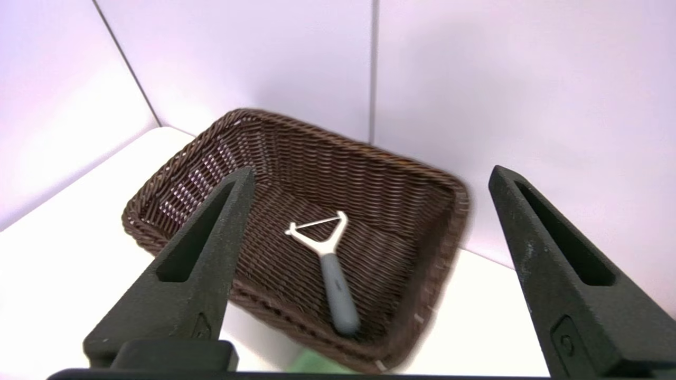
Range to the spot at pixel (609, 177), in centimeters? Roughly 26.0 cm from the viewpoint.
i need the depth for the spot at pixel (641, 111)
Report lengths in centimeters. Close to 22.0 cm.
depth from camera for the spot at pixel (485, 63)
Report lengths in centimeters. It's about 25.0 cm away.
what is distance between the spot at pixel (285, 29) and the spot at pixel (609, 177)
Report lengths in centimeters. roughly 30.1 cm
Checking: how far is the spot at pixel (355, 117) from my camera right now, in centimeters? About 35.5 cm.
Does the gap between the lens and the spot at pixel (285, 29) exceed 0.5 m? Nope
